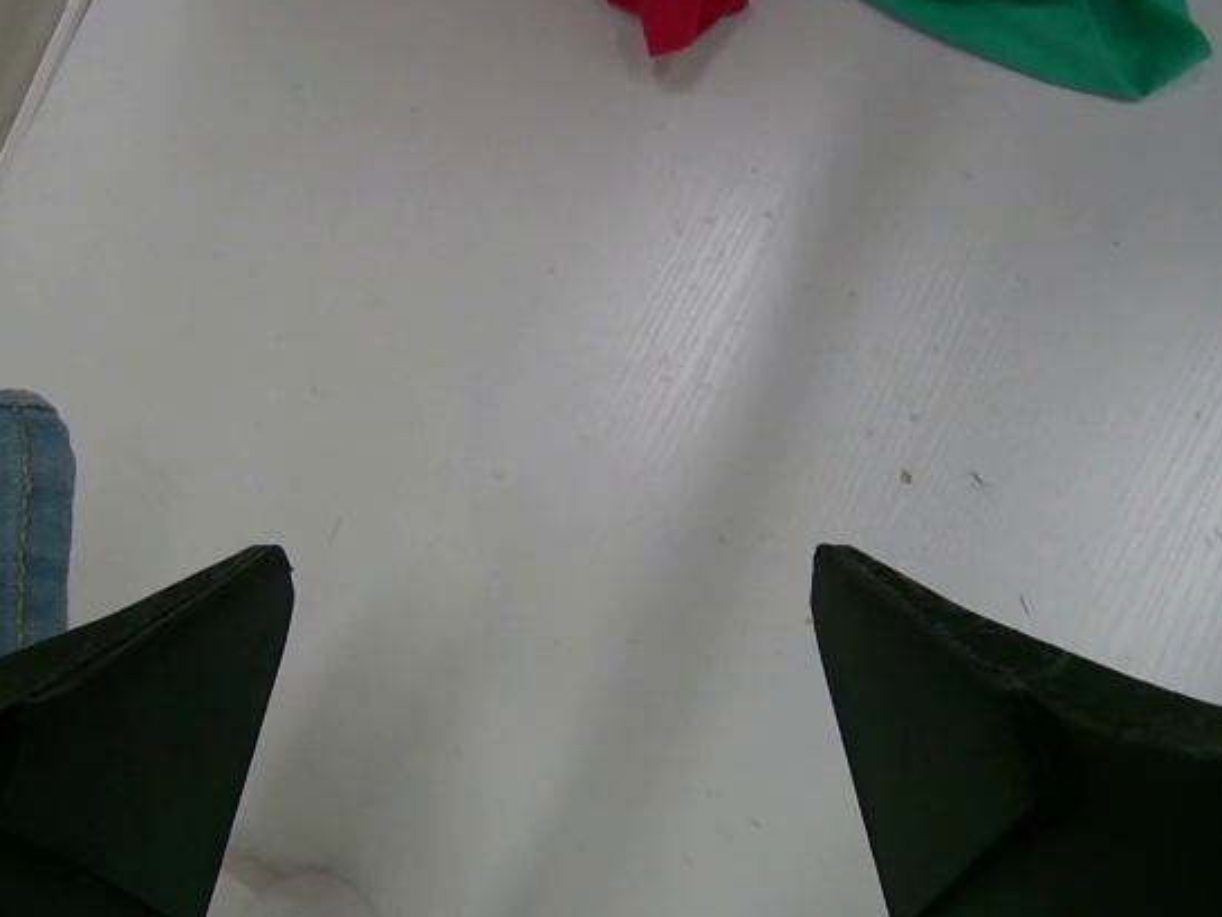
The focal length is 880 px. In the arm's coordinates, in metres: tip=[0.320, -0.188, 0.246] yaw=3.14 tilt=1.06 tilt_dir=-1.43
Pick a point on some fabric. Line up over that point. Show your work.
Fabric: pixel (1072, 3)
Spot straight below the gripper: (698, 588)
Offset right in the picture: about 0.161 m
Offset up in the picture: about 0.232 m
Picture right, in the arm's axes = (cos(yaw), sin(yaw)) = (cos(3.14), sin(3.14)) = (-1.000, 0.002)
Picture up, in the arm's axes = (-sin(yaw), cos(yaw)) = (-0.002, -1.000)
Move = offset right * picture right + offset up * picture up = 0.161 * (-1.000, 0.002) + 0.232 * (-0.002, -1.000) = (-0.161, -0.232) m
Target = tip + move = (0.320, -0.188) + (-0.161, -0.232) = (0.159, -0.420) m
Length of the move = sqrt((-0.161)^2 + (-0.232)^2) = 0.282 m
Already lined up (within 0.02 m)? 0.282 >= 0.02, so no
